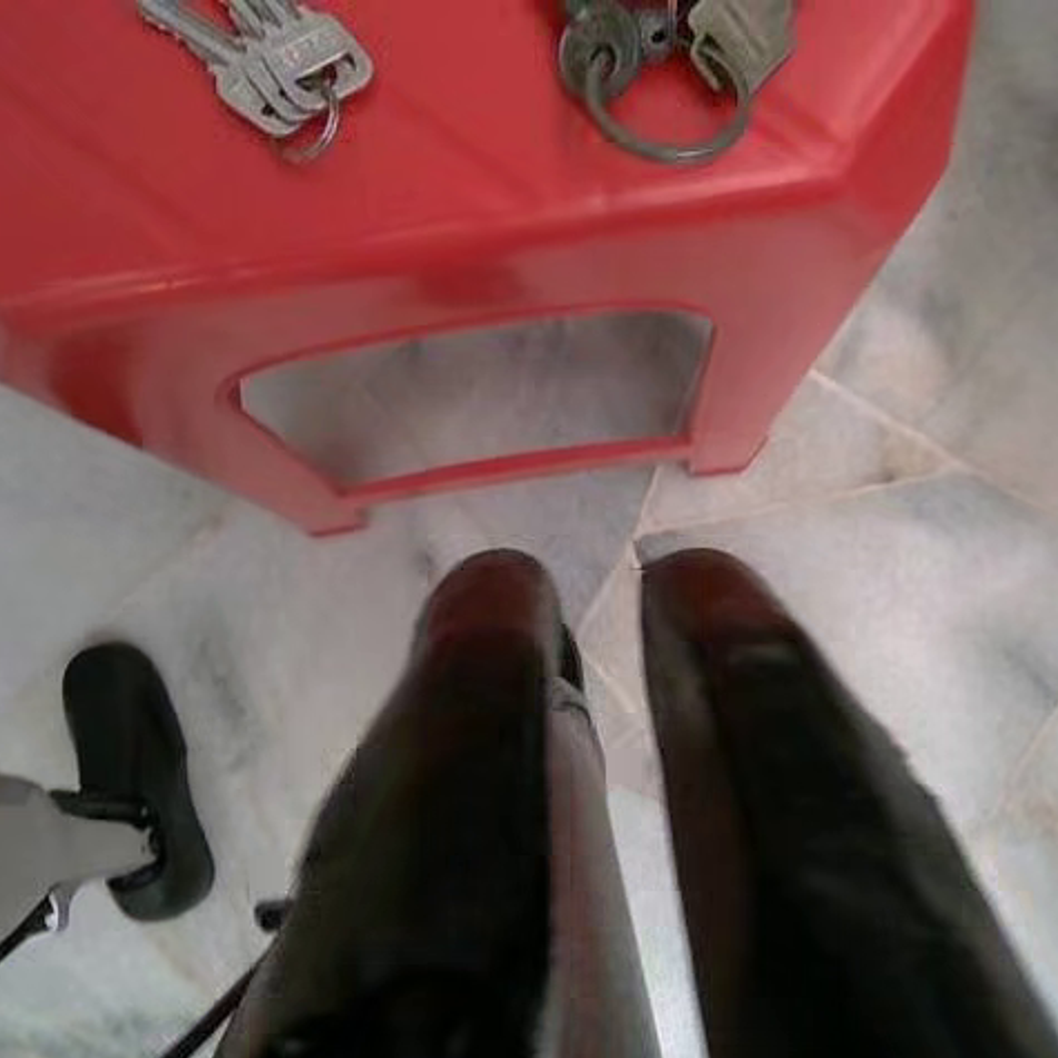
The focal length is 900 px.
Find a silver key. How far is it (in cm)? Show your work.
Pixel: (756, 43)
Endpoints: (691, 47), (791, 47)
Apparent span = 791 − 691 = 100 px
Physical span ≈ 2.1 cm
Distance from the camera = focal length × physical span ÷ apparent span = 900 × 2.1 ÷ 100 = 18.9 cm
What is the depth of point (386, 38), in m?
0.185
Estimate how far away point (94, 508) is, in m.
0.631
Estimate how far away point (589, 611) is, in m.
0.630
